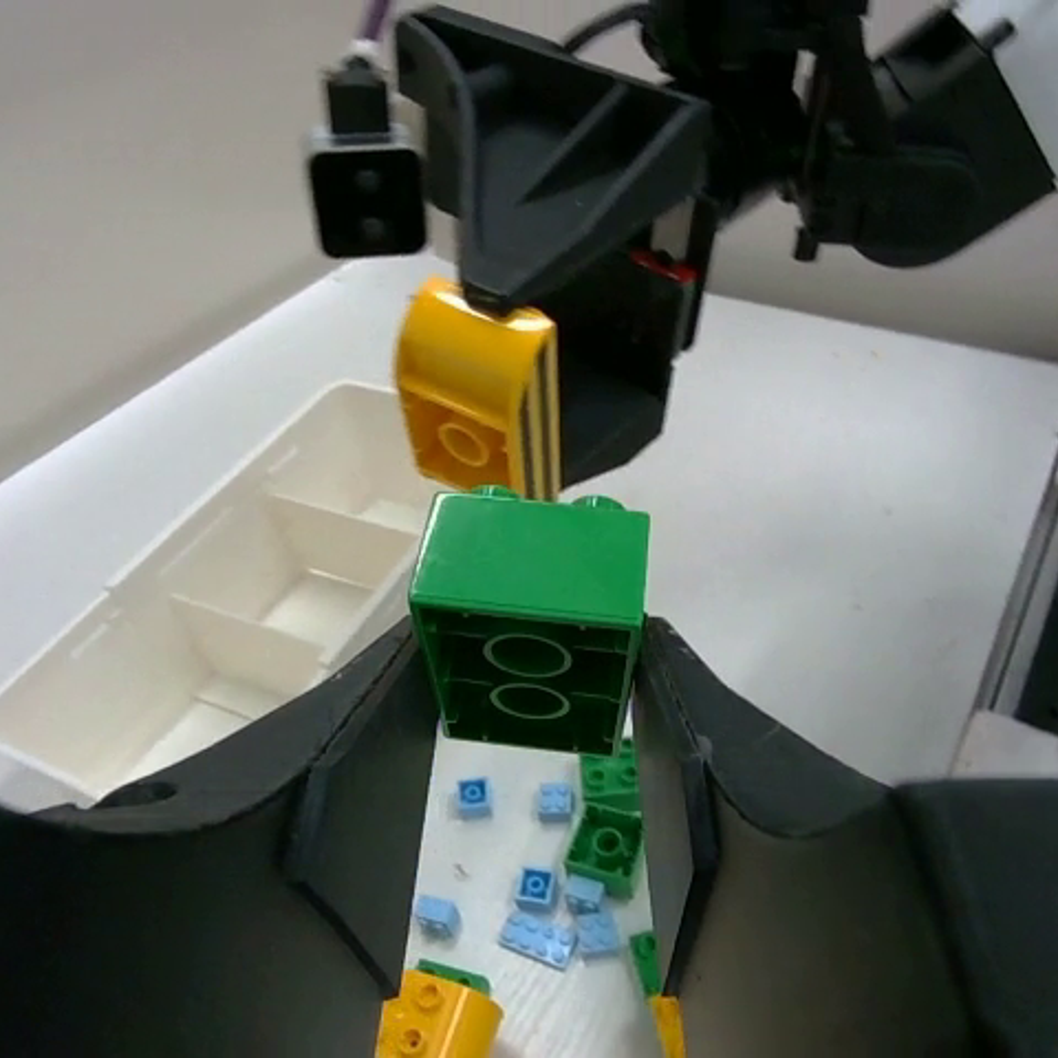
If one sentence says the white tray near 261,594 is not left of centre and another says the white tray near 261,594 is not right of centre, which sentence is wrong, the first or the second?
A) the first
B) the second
A) the first
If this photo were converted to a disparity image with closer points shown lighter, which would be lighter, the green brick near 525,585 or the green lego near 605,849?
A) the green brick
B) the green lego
A) the green brick
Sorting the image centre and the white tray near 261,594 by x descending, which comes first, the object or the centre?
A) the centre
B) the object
A) the centre
